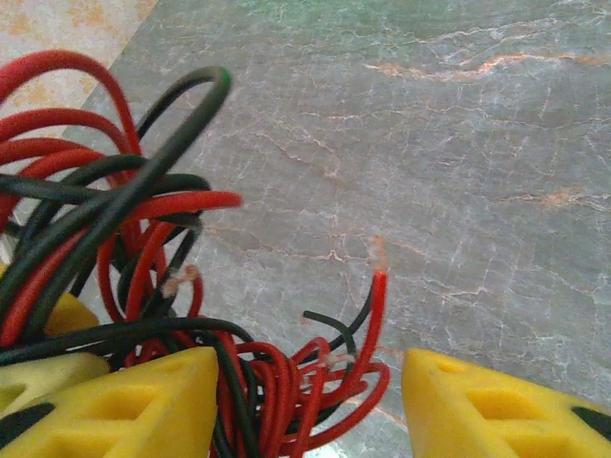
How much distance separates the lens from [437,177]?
26.7 centimetres

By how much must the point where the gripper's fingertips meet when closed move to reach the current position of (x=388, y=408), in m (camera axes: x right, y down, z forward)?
(0.050, 0.082, 0.144)

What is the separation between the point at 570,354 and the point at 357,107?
228mm

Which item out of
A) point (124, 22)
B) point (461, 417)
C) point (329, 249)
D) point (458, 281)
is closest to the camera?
point (461, 417)

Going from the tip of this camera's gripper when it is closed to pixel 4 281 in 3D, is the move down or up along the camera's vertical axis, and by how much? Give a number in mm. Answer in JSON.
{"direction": "up", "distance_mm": 25}

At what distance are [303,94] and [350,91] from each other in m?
0.047

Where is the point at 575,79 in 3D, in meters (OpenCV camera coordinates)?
(0.176, -0.097, 0.245)

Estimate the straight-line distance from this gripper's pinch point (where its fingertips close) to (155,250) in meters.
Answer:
0.049

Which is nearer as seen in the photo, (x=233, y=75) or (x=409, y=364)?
(x=409, y=364)

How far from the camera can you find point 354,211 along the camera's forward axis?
0.288 metres

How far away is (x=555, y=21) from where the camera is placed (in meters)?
0.262

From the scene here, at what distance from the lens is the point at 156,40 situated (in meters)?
0.478

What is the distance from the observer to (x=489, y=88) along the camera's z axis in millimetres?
269

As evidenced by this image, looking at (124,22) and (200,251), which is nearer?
(200,251)

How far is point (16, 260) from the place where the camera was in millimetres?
65

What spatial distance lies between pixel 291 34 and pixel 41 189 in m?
0.357

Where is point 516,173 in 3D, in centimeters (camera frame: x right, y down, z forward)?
(13.6, -3.5, 24.5)

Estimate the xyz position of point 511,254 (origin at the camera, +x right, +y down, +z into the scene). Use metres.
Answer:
(0.127, 0.018, 0.232)

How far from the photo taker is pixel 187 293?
33.1cm

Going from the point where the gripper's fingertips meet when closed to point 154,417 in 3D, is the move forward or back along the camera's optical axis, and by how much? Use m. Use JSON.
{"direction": "back", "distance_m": 0.032}

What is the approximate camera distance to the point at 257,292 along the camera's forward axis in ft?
0.999

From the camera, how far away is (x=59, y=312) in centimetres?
7.7

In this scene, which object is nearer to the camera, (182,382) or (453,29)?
(182,382)

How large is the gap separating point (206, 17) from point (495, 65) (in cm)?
33.8

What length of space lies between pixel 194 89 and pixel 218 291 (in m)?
0.235

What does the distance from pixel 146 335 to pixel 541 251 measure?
0.745 ft

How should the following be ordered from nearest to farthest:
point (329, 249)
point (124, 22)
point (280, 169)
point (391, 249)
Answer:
point (391, 249) < point (329, 249) < point (280, 169) < point (124, 22)
